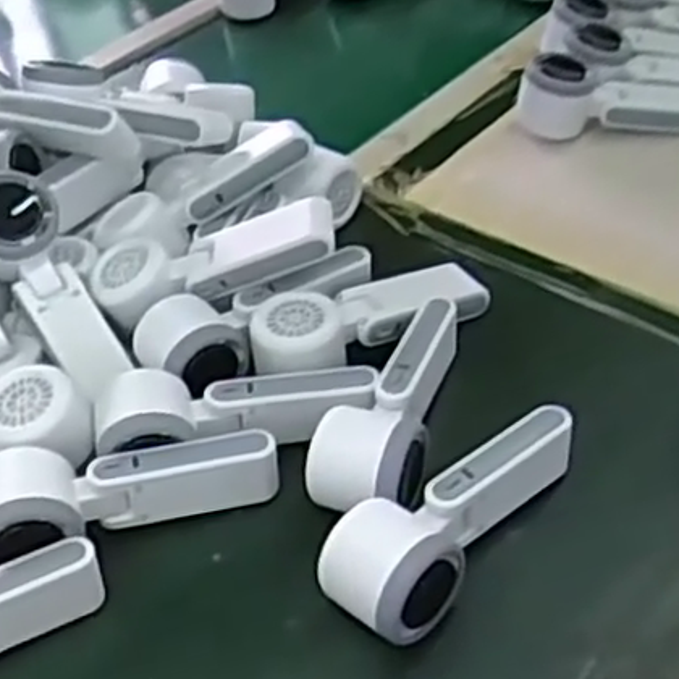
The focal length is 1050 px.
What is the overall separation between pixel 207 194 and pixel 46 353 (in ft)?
0.53

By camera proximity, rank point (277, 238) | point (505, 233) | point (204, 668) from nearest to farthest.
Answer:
1. point (204, 668)
2. point (277, 238)
3. point (505, 233)

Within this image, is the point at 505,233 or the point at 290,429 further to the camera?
the point at 505,233

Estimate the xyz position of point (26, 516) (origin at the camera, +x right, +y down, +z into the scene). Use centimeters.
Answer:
(-16.5, 9.4, 55.9)

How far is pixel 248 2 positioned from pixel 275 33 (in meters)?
0.04

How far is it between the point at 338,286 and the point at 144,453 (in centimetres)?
18.5

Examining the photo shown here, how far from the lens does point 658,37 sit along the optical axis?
0.91 metres

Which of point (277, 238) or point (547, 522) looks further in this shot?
point (277, 238)

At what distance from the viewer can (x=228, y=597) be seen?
555 mm

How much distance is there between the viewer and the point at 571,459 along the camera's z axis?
60.0 centimetres

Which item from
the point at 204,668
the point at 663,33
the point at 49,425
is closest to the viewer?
the point at 204,668

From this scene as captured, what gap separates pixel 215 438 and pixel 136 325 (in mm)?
124

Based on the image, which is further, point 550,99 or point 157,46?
point 157,46

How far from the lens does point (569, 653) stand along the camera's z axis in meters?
0.52

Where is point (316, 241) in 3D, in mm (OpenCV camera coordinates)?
(-15, -61, 656)

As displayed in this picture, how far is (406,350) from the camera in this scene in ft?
2.08

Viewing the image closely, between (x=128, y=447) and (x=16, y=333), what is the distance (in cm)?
14.5

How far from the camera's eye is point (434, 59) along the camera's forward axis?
112.4 centimetres

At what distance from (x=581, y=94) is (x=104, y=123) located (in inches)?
14.91

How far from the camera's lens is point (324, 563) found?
0.53 m

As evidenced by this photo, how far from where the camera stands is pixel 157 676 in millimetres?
527

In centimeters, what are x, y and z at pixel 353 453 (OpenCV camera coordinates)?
(0.7, 6.1, 56.3)

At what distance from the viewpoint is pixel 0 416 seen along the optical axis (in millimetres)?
602
